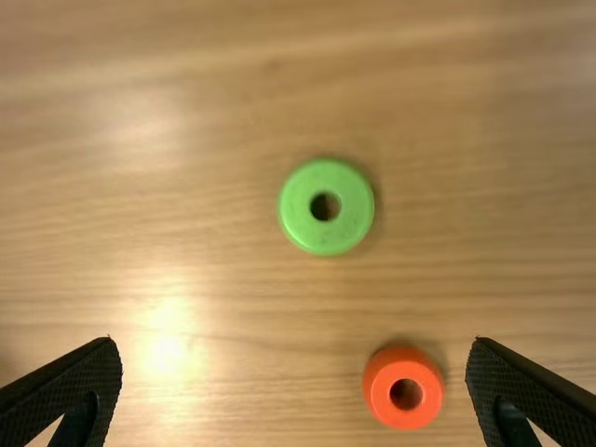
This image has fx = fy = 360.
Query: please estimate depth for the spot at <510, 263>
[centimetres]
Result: 20.4 centimetres from the camera.
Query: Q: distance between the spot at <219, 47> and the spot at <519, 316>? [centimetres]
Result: Roughly 23.6 centimetres.
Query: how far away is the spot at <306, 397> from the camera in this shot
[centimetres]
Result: Roughly 21.4 centimetres.
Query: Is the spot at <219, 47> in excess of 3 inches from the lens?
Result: yes
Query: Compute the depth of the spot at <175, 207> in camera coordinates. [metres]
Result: The depth is 0.220 metres.
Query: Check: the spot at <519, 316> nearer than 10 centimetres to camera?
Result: no
